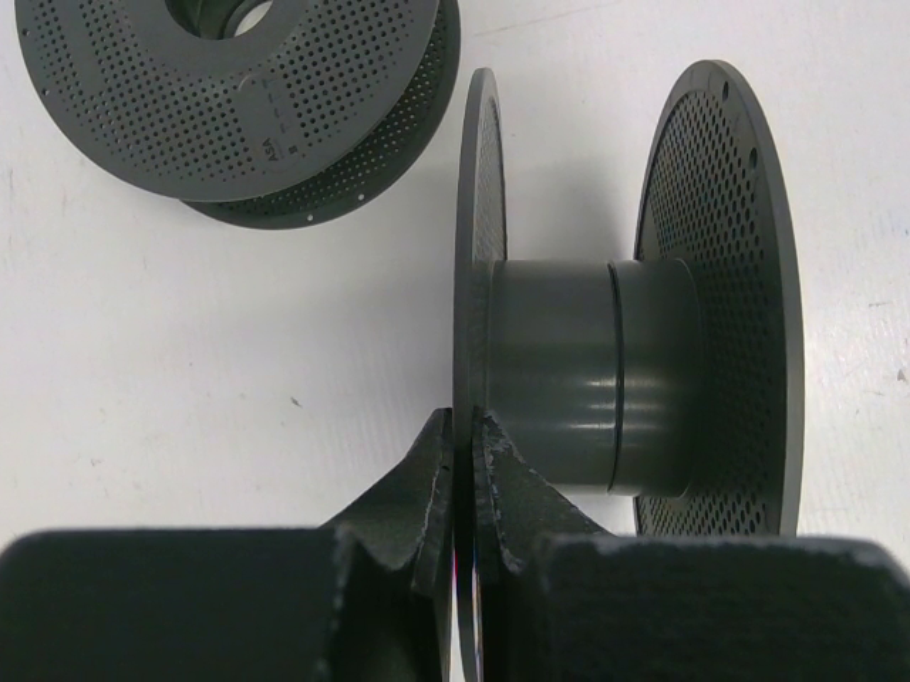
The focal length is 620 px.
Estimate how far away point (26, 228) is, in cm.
35.0
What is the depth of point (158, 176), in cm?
27.1
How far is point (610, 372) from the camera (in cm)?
17.4
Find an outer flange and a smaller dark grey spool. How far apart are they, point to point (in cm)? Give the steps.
Outer flange: at (714, 198), depth ≈ 16.3 cm
Smaller dark grey spool: at (592, 330), depth ≈ 17.7 cm
Gap across the image ≈ 4.6 cm
Depth gap = 17.7 − 16.3 = 1.4 cm
Total distance = √(gap across the image² + depth gap²) = √(4.6² + 1.4²) = 4.8 cm
